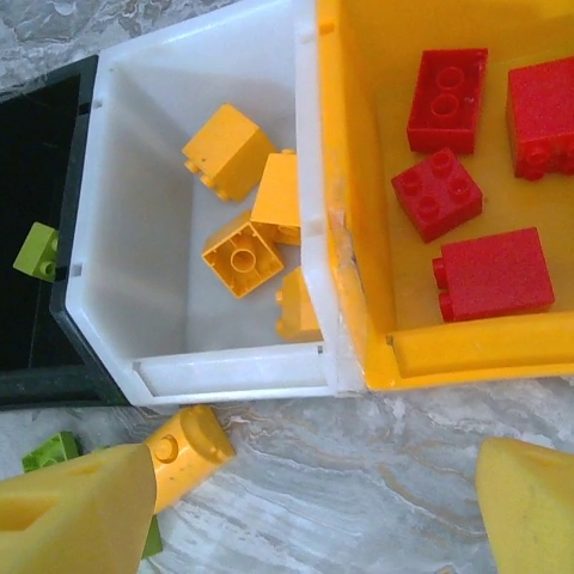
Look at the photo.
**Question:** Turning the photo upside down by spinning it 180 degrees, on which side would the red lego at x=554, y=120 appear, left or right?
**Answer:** Left

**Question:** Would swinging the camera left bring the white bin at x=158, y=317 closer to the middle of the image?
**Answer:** Yes

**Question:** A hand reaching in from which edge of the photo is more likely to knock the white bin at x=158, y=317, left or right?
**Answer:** Left

